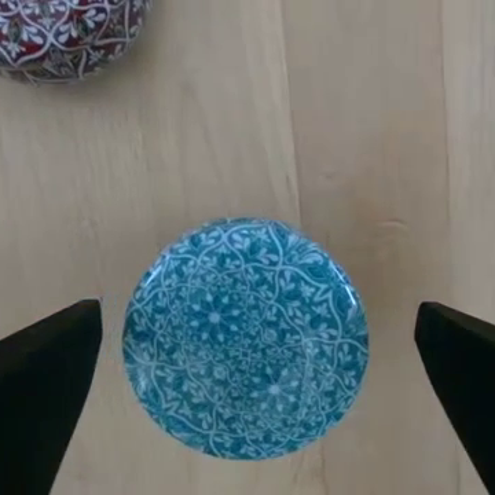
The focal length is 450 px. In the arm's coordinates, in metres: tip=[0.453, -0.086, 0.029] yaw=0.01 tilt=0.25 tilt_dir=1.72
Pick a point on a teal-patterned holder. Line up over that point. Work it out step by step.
Teal-patterned holder: at (245, 337)
Spot straight below the gripper: (265, 321)
Error right in the picture ≈ -0.005 m
Error up in the picture ≈ -0.003 m
Picture right, in the arm's axes = (cos(yaw), sin(yaw)) = (cos(0.01), sin(0.01)) = (1.000, 0.010)
Picture up, in the arm's axes = (-sin(yaw), cos(yaw)) = (-0.010, 1.000)
Move = error right × picture right + error up × picture up = -0.005 × (1.000, 0.010) + (-0.003) × (-0.010, 1.000) = (-0.005, -0.003) m
New position = tip + move = (0.453, -0.086) + (-0.005, -0.003) = (0.448, -0.089) m
Distance to move = √((-0.005)² + (-0.003)²) = 0.006 m
Lined up before moving (within 0.02 m)? 0.006 < 0.02, so yes
